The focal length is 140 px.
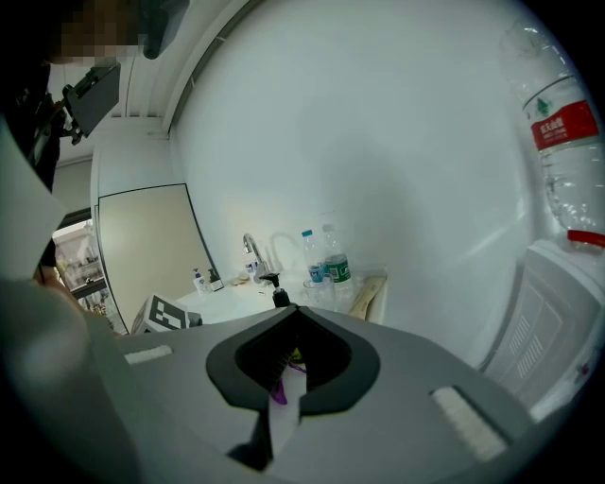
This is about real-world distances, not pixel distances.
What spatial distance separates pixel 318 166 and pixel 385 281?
1.413ft

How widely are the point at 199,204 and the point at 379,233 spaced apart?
1392 millimetres

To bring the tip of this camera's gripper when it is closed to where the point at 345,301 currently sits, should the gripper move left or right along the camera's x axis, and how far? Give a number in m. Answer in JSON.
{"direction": "right", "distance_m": 0.133}

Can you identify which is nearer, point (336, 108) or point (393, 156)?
point (393, 156)

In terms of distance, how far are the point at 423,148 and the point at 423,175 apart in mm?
75

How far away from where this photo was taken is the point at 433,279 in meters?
0.342

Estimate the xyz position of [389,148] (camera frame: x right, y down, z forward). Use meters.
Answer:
(0.250, -0.258, 0.330)

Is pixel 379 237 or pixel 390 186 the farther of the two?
pixel 379 237

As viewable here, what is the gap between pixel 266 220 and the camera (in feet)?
2.196

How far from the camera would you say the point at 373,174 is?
14.79 inches

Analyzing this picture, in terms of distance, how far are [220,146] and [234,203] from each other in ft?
1.323

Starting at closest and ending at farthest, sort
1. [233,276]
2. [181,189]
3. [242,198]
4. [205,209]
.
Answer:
[242,198], [233,276], [205,209], [181,189]

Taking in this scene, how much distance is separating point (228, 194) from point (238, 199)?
0.121 meters

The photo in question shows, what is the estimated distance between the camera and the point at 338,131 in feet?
1.282

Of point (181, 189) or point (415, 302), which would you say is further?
point (181, 189)

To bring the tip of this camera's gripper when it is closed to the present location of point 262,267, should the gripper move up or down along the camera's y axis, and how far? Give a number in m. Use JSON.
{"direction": "down", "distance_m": 0.074}

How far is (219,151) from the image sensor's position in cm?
76.6

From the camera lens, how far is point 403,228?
14.49 inches

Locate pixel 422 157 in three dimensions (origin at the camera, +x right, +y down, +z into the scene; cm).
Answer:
(32.7, -22.3, 29.0)

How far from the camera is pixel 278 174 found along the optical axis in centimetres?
56.2

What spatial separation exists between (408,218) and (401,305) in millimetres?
300

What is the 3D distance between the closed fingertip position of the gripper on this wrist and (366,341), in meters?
0.061

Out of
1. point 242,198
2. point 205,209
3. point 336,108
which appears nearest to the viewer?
point 336,108

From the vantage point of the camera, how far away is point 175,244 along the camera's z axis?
1087mm

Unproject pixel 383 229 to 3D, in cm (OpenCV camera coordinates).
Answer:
(24.7, -3.0, 40.1)

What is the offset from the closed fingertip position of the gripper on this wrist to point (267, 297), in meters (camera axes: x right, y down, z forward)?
(-0.145, 0.200, 0.480)

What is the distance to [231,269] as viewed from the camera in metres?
1.041
